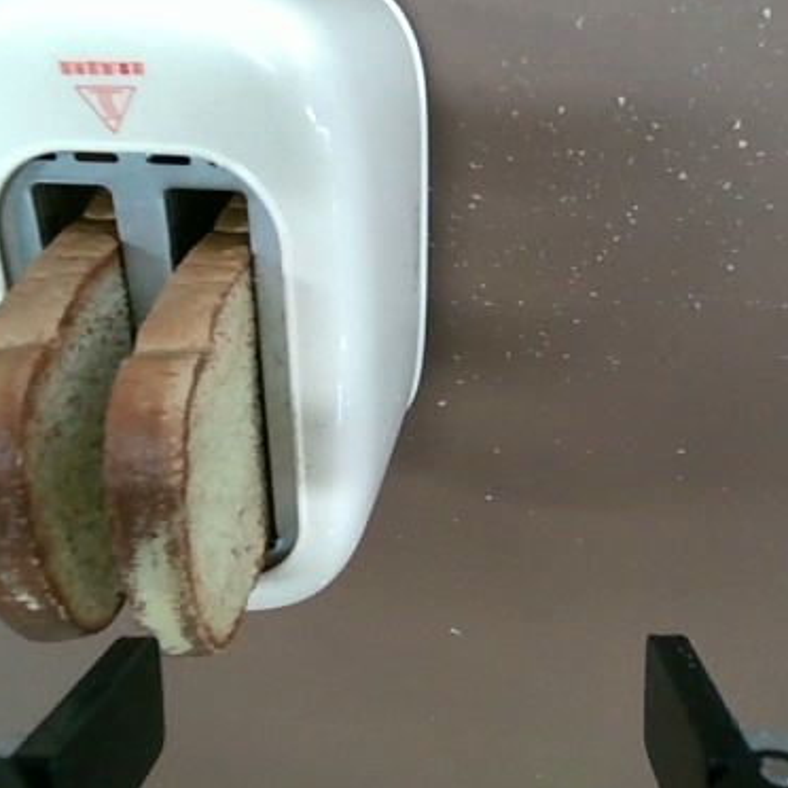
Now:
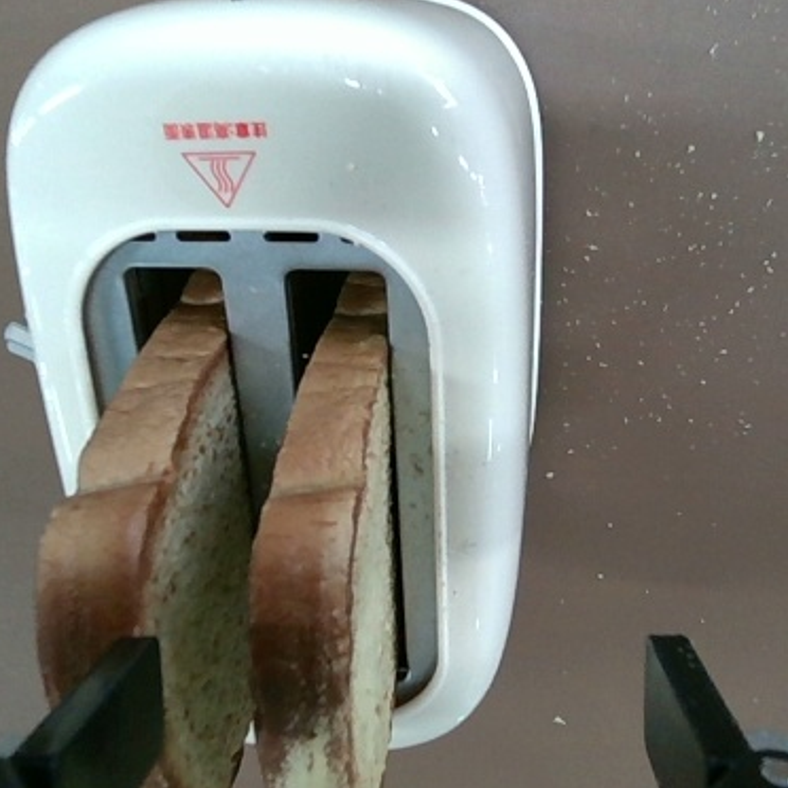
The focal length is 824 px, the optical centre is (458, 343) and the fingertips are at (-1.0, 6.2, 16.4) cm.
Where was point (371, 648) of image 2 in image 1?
[227, 499]
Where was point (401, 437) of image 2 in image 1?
[264, 333]
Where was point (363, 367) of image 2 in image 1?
[224, 268]
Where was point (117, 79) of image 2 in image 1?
[21, 22]
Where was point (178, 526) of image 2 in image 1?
[64, 386]
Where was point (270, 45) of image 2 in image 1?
out of view
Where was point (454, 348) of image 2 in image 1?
[303, 256]
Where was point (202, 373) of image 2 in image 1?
[91, 269]
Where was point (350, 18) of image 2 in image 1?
out of view
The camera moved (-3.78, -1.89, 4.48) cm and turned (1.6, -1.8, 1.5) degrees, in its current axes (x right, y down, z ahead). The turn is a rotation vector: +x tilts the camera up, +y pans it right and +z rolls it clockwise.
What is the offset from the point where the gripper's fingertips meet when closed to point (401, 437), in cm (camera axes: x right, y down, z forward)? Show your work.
In image 1: (264, 333)
Lens distortion: small
With the camera's turn undone = (264, 333) rotated by (-1.6, 1.8, -1.5) degrees = (291, 361)
Disparity in x = 291 − 401 = -110 px
Pixels from centre = 291 − 458 = -167 px
Depth = (focal length × move right − pixels from centre × move ahead) ÷ disparity = (824 × (-3.78) − (-167) × 4.48) ÷ (-110) = (-3114.72 − (-748.16)) ÷ (-110) = -2366.56 ÷ (-110) = 21.5 cm
Right of the camera = (x − centre x) × depth ÷ focal length = (401 − 458) × 21.5 ÷ 824 = -1.5 cm
Down from the camera = (y − centre y) × depth ÷ focal length = (437 − 343) × 21.5 ÷ 824 = 2.5 cm
Offset = (right, down, depth) − fingertips = (-1.5, 2.5, 21.5) − (-1.0, 6.2, 16.4) = (-0.5, -3.7, 5.1) cm
Between the fingers? no
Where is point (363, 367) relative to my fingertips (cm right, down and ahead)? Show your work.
In image 1: (224, 268)
Lens distortion: small
With the camera's turn undone = (224, 268) rotated by (-1.6, 1.8, -1.5) degrees = (251, 297)
Disparity in x = 251 − 363 = -112 px
Pixels from centre = 251 − 458 = -207 px
Depth = (focal length × move right − pixels from centre × move ahead) ÷ disparity = (824 × (-3.78) − (-207) × 4.48) ÷ (-112) = (-3114.72 − (-927.36)) ÷ (-112) = -2187.36 ÷ (-112) = 19.5 cm
Right of the camera = (x − centre x) × depth ÷ focal length = (363 − 458) × 19.5 ÷ 824 = -2.2 cm
Down from the camera = (y − centre y) × depth ÷ focal length = (367 − 343) × 19.5 ÷ 824 = 0.6 cm
Offset = (right, down, depth) − fingertips = (-2.2, 0.6, 19.5) − (-1.0, 6.2, 16.4) = (-1.2, -5.6, 3.1) cm
Between the fingers? no
